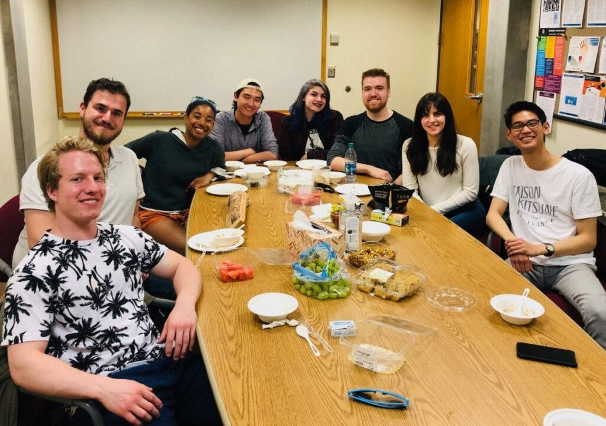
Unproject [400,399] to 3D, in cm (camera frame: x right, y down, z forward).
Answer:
(20, 39, 110)

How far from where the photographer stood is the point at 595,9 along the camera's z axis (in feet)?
10.9

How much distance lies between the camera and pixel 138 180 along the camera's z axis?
8.08 ft

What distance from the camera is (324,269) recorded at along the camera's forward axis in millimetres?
1593

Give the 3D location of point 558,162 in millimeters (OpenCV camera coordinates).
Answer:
(1122, -220, 2303)

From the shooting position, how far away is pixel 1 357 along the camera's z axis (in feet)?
4.46

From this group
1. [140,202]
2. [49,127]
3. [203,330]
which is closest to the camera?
[203,330]

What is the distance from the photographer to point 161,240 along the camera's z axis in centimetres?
283

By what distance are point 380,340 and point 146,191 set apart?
2.02m

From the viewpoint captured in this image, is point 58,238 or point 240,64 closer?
point 58,238

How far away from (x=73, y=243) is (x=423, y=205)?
5.72 ft

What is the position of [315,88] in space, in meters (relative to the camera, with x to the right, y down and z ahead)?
(0.09, -0.90, 3.80)

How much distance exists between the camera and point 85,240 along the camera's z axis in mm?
1463

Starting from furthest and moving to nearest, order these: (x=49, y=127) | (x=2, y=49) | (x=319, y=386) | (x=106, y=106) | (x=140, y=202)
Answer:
(x=49, y=127) > (x=2, y=49) > (x=140, y=202) > (x=106, y=106) > (x=319, y=386)

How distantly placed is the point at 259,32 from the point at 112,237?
14.0 feet

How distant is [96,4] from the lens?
496 cm

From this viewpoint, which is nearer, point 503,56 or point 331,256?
point 331,256

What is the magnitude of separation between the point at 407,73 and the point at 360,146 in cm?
257

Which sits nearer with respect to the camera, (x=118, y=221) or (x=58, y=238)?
(x=58, y=238)

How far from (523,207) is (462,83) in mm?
3053

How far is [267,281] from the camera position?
169cm

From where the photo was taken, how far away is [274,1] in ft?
17.4

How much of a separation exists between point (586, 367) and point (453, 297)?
1.39ft
